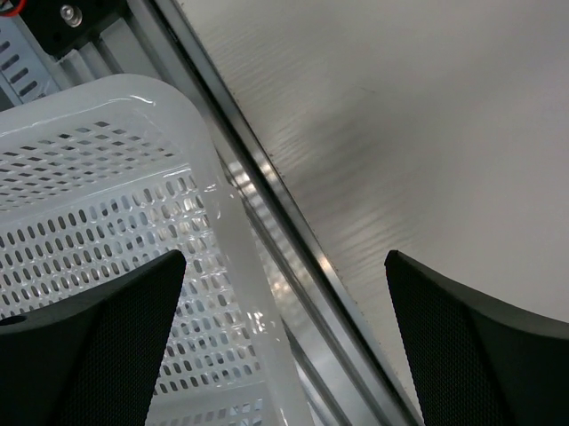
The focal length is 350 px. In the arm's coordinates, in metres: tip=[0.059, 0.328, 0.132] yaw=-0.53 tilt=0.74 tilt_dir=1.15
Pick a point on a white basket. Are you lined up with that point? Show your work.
White basket: at (113, 182)
Where the gripper would land if lowered straight down: (303, 214)
Offset right in the image: about -0.145 m
Offset up in the image: about 0.025 m
Image right, in the arm's axes = (cos(yaw), sin(yaw)) = (cos(-0.53), sin(-0.53)) = (0.863, -0.506)
Image up, in the arm's axes = (-sin(yaw), cos(yaw)) = (0.506, 0.863)
Move = offset right * image right + offset up * image up = -0.145 * (0.863, -0.506) + 0.025 * (0.506, 0.863) = (-0.112, 0.095) m
New position = tip + move = (0.059, 0.328) + (-0.112, 0.095) = (-0.053, 0.423) m
Distance to move = sqrt((-0.112)^2 + 0.095^2) = 0.147 m
Lined up (within 0.02 m)? 0.147 >= 0.02, so no
